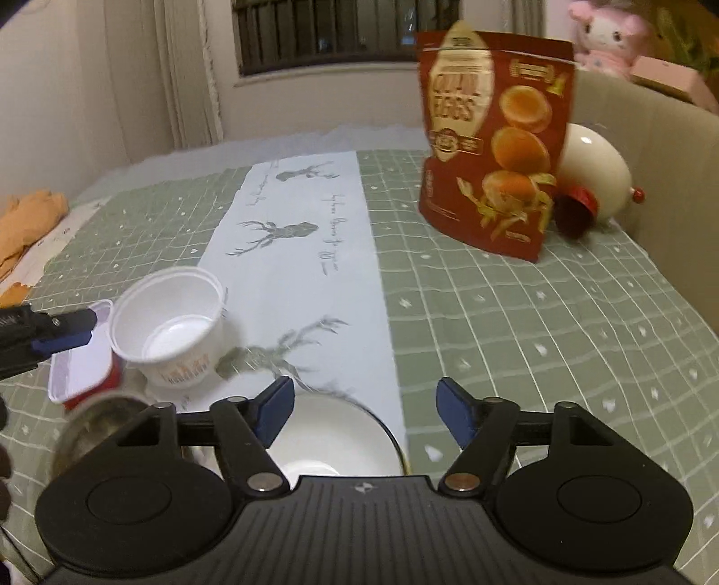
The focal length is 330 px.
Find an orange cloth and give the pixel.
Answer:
[27, 224]

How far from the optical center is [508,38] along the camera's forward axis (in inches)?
13.53

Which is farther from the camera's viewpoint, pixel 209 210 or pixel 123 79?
pixel 123 79

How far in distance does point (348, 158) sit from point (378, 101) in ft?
4.202

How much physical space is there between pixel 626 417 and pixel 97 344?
69.3 cm

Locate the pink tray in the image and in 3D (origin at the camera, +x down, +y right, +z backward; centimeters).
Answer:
(81, 365), at (8.8, -40.8, -34.8)

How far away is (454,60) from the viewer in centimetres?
42.1

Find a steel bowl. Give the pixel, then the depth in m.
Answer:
(99, 418), 0.252 m

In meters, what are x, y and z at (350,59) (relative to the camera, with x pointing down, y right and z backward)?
(-1.494, -0.086, -1.655)

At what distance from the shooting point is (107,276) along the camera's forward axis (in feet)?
1.684

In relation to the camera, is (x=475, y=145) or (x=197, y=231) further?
(x=197, y=231)

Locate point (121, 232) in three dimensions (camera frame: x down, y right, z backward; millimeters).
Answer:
(-175, -597, -654)

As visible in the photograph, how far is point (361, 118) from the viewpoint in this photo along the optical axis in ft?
6.104

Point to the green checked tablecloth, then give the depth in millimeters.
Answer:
[539,324], 380 millimeters

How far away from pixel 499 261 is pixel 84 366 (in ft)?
2.095

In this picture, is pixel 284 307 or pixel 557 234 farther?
pixel 557 234

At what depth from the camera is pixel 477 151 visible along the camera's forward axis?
455 millimetres

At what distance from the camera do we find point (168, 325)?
389mm

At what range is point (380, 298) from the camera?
1.410 feet

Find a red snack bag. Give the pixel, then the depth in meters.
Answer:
(489, 144), 0.440 meters

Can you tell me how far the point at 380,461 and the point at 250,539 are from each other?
0.200 m

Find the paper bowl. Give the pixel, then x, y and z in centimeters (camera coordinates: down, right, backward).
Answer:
[170,324], at (2.8, -25.6, -39.2)

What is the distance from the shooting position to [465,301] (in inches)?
16.53
